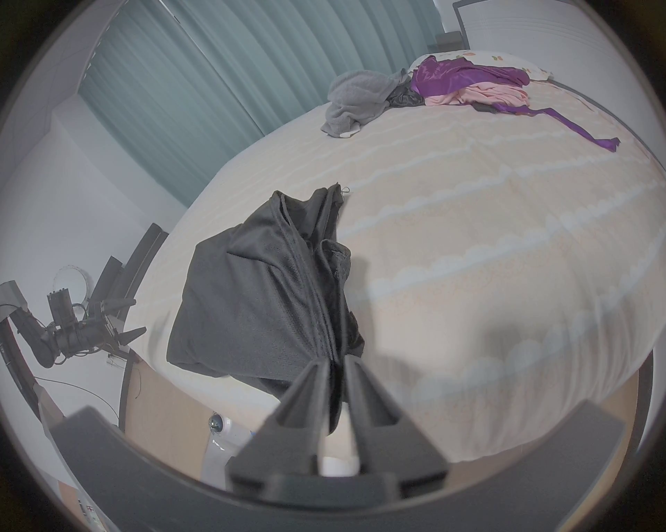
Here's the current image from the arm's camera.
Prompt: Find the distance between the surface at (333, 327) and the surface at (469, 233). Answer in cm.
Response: 12.8 centimetres

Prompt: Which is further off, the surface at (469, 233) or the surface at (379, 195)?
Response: The surface at (379, 195)

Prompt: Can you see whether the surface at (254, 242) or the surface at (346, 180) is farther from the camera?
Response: The surface at (346, 180)

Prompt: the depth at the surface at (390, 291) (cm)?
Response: 12.9 centimetres

